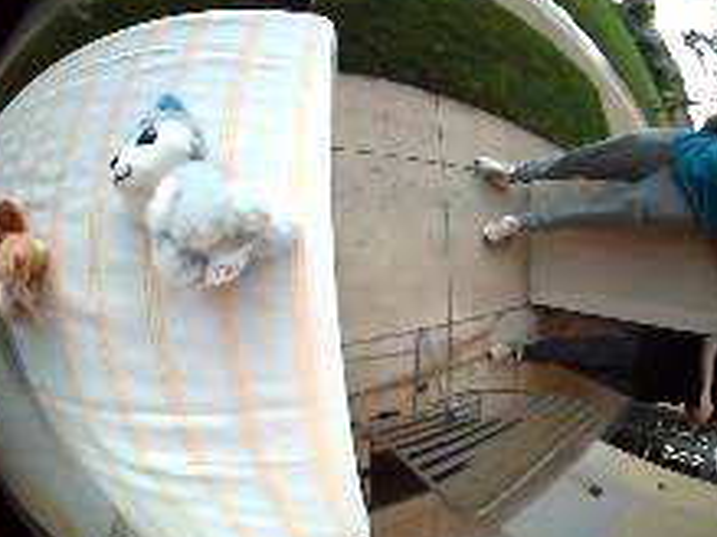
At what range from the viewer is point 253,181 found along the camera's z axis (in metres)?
0.20

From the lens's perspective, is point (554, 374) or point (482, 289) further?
point (554, 374)

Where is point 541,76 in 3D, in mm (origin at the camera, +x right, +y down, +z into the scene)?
(1429, -1562, 1294)

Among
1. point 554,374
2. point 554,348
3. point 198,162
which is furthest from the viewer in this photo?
point 554,374

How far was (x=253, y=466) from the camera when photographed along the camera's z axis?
0.662 ft

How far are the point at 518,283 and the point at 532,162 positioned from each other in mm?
718

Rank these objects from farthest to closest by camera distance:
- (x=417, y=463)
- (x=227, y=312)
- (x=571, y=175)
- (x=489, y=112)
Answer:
(x=489, y=112), (x=571, y=175), (x=417, y=463), (x=227, y=312)

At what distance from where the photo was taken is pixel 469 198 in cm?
116.7

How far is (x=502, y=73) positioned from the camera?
1.17 metres

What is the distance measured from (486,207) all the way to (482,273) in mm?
361

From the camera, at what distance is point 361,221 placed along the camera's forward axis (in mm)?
1015

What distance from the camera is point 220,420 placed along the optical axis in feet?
0.64

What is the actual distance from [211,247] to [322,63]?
213 millimetres

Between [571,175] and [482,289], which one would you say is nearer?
[571,175]

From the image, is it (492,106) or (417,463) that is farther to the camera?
(492,106)

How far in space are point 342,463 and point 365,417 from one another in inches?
36.86

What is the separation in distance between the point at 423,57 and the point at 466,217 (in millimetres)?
908

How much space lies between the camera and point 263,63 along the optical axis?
0.19m

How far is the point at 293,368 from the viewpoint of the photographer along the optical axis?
0.706ft

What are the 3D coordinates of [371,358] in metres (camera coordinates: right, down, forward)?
(0.051, 0.393, 1.046)

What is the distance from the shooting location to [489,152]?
120.0cm

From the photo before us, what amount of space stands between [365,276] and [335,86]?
33.79 inches

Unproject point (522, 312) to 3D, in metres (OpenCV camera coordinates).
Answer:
(1.011, 0.288, 1.323)
